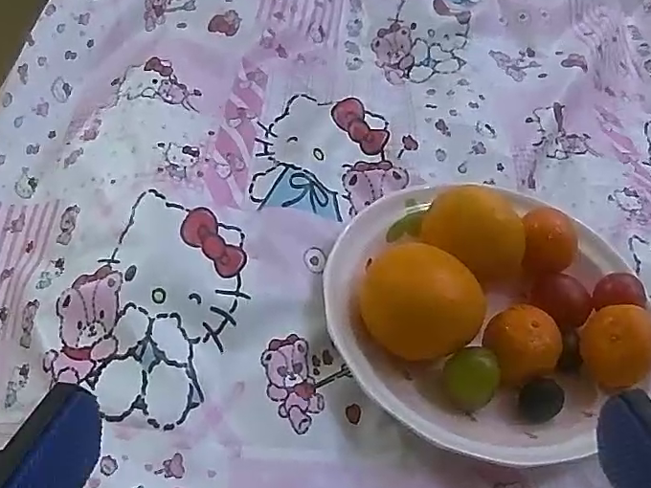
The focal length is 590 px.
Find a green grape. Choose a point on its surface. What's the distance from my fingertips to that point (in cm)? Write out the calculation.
Where the fingertips would meet: pixel (346, 376), depth ≈ 13.1 cm
Green grape: pixel (471, 377), depth ≈ 27.9 cm
Ahead = object depth - fingertip depth = 27.9 - 13.1 = 14.8 cm
Right of the fingertips ≈ 6.1 cm
Down from the fingertips ≈ 4.1 cm
Total distance = √(ahead² + right² + down²) = √(14.8² + 6.1² + 4.1²) = 16.5 cm
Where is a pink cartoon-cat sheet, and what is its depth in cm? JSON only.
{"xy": [306, 107], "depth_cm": 43.4}
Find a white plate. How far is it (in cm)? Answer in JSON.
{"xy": [499, 432], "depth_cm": 27.5}
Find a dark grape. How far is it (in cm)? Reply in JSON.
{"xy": [541, 399], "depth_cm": 27.9}
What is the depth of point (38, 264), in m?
0.31
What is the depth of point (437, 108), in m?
0.44
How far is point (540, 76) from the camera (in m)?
0.50
